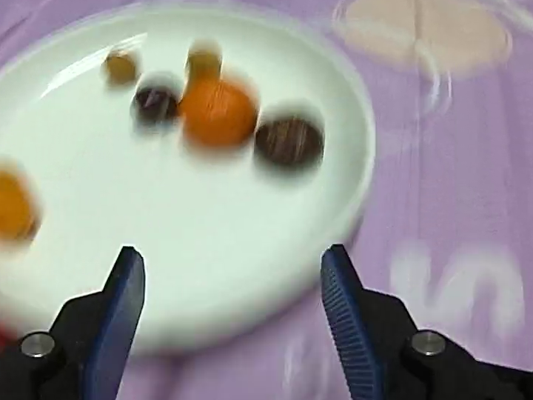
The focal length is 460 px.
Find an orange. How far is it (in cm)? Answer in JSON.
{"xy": [219, 111], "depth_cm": 24.9}
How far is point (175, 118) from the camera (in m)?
0.273
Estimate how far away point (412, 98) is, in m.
0.299
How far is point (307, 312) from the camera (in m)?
0.201
